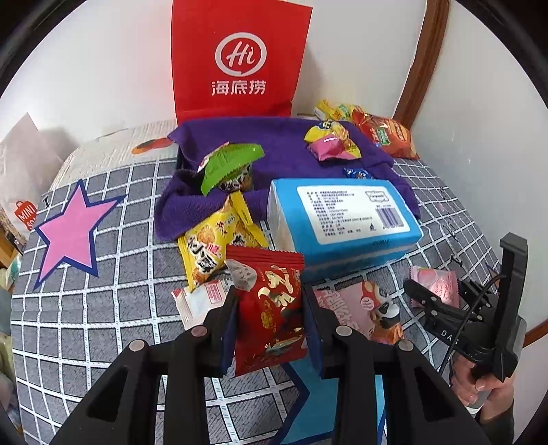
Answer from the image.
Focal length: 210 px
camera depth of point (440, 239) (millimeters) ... 272
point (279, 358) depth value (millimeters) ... 109
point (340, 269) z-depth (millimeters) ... 196
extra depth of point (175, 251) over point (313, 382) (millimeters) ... 61
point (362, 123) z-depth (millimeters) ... 379
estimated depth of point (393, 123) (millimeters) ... 390
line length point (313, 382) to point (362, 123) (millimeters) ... 468
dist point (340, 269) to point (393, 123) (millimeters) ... 427
